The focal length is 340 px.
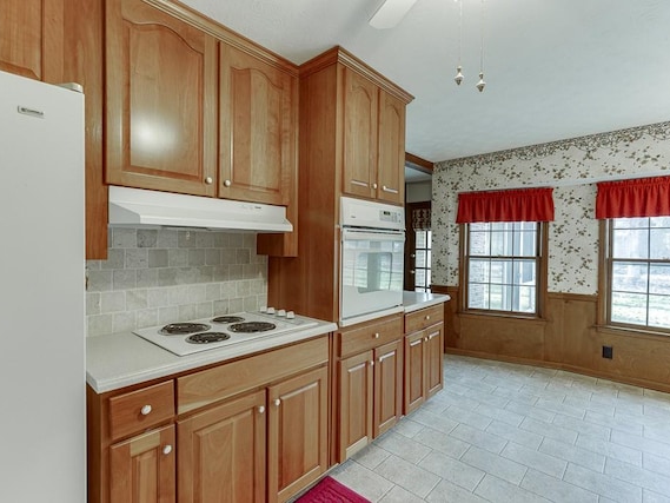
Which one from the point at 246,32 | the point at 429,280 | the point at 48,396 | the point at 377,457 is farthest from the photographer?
the point at 429,280

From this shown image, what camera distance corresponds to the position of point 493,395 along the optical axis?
3200 mm

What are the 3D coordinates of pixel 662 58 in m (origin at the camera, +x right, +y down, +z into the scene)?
(1.97, -1.16, 2.07)

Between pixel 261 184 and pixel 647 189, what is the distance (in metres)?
3.72

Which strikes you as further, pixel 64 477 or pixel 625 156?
pixel 625 156

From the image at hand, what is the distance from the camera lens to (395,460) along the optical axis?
7.17 feet

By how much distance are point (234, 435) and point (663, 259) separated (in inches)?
166

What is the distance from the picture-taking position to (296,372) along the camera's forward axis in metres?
1.74

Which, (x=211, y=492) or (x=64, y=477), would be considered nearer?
(x=64, y=477)

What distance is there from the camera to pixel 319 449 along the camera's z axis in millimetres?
1887

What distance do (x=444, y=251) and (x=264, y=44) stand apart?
345 centimetres

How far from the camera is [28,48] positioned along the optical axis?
3.73 feet

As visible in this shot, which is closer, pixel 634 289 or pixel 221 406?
pixel 221 406

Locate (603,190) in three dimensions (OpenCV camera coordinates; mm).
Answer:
(2764, -632, 3534)

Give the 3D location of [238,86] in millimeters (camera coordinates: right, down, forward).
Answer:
(-525, -894, 1820)

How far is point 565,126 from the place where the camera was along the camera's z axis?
326 cm

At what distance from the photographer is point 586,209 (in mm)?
3674

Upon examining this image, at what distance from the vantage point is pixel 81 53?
1.30 meters

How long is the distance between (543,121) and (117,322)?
3678mm

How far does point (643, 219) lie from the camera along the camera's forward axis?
11.5 feet

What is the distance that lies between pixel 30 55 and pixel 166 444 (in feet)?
4.80

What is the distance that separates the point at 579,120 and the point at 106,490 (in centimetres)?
410

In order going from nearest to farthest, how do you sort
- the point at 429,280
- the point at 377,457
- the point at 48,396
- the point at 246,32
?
the point at 48,396, the point at 246,32, the point at 377,457, the point at 429,280
